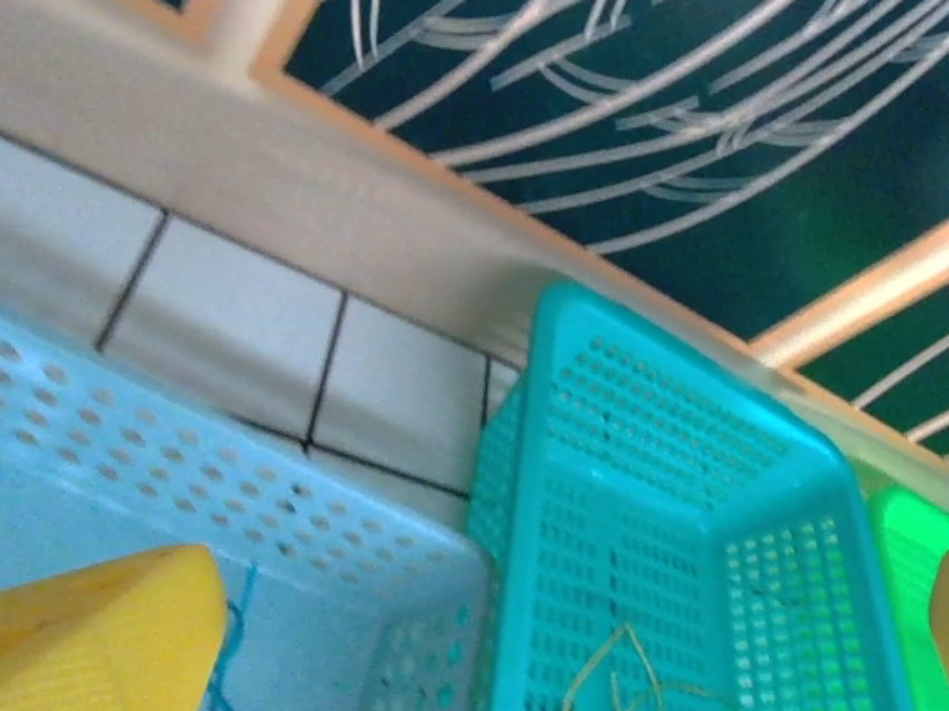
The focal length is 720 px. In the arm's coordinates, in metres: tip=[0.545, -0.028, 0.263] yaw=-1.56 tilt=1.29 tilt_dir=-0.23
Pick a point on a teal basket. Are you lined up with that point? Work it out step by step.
Teal basket: pixel (649, 497)
Where the gripper would land, going straight down: below the picture
Error right in the picture ≈ 0.257 m
Error up in the picture ≈ 0.198 m
Picture right, in the arm's axes = (cos(yaw), sin(yaw)) = (cos(-1.56), sin(-1.56)) = (0.011, -1.000)
Picture up, in the arm's axes = (-sin(yaw), cos(yaw)) = (1.000, 0.011)
Move = error right · picture right + error up · picture up = 0.257 · (0.011, -1.000) + 0.198 · (1.000, 0.011) = (0.201, -0.255) m
New position = tip + move = (0.545, -0.028) + (0.201, -0.255) = (0.746, -0.283) m
Length of the move = √(0.201² + (-0.255)²) = 0.325 m
Lined up (within 0.02 m)? 0.325 ≥ 0.02, so no
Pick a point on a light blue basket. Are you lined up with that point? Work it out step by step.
Light blue basket: pixel (355, 593)
Where the gripper would land, going straight down: below the picture
Error right in the picture ≈ 0.069 m
Error up in the picture ≈ 0.086 m
Picture right, in the arm's axes = (cos(yaw), sin(yaw)) = (cos(-1.56), sin(-1.56)) = (0.011, -1.000)
Picture up, in the arm's axes = (-sin(yaw), cos(yaw)) = (1.000, 0.011)
Move = error right · picture right + error up · picture up = 0.069 · (0.011, -1.000) + 0.086 · (1.000, 0.011) = (0.087, -0.068) m
New position = tip + move = (0.545, -0.028) + (0.087, -0.068) = (0.632, -0.096) m
Length of the move = √(0.087² + (-0.068)²) = 0.110 m
Lined up (within 0.02 m)? 0.110 ≥ 0.02, so no
